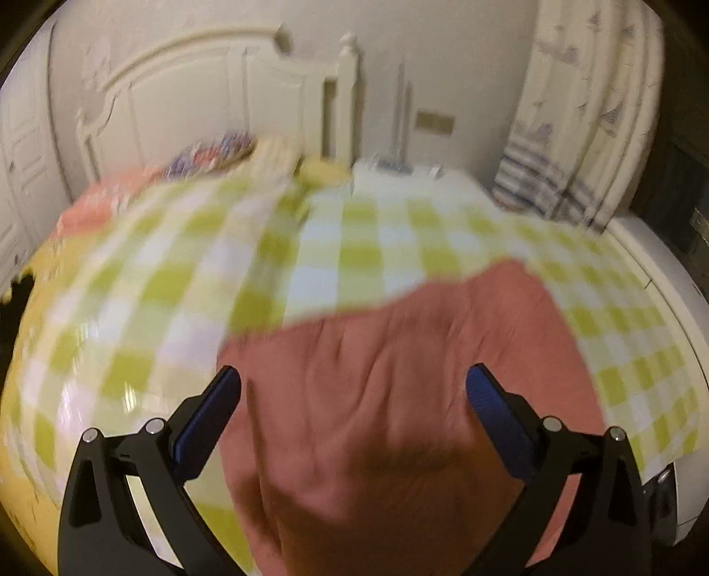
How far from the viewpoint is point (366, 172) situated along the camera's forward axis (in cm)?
98.1

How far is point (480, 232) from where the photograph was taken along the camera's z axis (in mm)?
434

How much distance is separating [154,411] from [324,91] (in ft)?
3.609

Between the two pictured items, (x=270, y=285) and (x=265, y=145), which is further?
(x=265, y=145)

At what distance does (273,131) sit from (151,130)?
623 millimetres

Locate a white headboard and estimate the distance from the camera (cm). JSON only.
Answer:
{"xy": [213, 107], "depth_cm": 82.6}

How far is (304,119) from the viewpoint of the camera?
91.4 cm

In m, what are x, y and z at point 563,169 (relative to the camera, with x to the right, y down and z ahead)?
(0.692, -0.409, 0.631)

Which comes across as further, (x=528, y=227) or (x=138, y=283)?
(x=528, y=227)

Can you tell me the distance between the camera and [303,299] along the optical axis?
0.308 m

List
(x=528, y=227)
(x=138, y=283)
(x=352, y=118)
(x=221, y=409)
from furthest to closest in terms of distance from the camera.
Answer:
1. (x=352, y=118)
2. (x=528, y=227)
3. (x=138, y=283)
4. (x=221, y=409)

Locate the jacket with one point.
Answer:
(399, 377)

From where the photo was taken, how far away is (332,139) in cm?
99.0

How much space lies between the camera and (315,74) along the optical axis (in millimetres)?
773

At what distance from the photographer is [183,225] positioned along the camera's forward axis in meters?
0.312

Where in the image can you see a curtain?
(590, 111)

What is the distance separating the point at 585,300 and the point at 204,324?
534 millimetres

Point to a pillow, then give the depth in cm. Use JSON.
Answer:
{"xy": [208, 155], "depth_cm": 71.2}

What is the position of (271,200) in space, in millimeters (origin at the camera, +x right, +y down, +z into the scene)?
(-128, -147, 400)

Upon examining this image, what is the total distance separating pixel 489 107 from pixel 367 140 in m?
0.577

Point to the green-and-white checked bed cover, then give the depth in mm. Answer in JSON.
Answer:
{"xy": [346, 248], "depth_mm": 378}

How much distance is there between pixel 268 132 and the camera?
0.942 m
